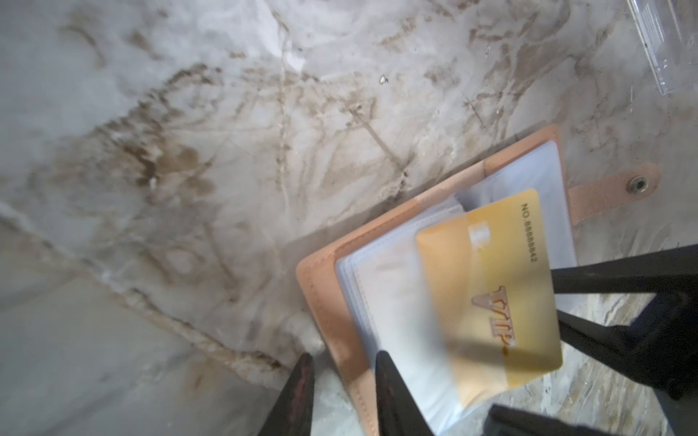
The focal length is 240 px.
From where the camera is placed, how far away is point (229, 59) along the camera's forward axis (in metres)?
0.08

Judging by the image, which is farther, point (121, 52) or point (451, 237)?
point (451, 237)

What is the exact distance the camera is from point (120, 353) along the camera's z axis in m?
0.07

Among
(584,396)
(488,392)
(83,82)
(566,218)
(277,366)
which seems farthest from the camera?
(584,396)

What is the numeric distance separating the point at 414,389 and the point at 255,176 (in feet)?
0.34

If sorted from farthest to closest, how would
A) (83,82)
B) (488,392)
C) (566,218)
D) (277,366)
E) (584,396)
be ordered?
(584,396), (566,218), (488,392), (277,366), (83,82)

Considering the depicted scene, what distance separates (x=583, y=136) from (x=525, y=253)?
0.11 meters

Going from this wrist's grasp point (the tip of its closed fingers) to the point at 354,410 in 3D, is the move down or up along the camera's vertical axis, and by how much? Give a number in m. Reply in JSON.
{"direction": "down", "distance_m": 0.023}

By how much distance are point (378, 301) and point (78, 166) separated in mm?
103

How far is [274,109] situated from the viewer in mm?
87

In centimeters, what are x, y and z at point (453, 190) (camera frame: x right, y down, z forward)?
(5.1, -1.6, 11.6)

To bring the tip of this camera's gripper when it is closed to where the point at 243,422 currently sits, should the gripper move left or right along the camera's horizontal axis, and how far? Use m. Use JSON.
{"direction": "left", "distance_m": 0.037}

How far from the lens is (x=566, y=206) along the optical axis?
0.15m

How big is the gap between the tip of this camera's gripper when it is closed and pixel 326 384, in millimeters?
13

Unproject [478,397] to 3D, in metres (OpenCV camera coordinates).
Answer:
(0.062, 0.073, 0.112)

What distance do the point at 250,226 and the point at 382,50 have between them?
85mm

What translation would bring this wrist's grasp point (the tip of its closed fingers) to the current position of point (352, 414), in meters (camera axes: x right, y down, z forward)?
(0.003, 0.025, 0.009)

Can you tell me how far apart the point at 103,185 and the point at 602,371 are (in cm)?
30.9

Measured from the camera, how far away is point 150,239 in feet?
0.25

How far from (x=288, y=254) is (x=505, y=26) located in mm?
152

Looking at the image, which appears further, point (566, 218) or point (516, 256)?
point (566, 218)

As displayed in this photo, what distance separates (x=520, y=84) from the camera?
0.13 m

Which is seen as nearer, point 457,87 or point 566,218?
point 457,87

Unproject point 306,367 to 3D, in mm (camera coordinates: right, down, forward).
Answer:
(-13, 46, 85)

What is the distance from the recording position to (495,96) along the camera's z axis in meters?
0.13

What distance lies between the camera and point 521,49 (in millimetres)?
131

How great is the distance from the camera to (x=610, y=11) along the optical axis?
0.520 feet
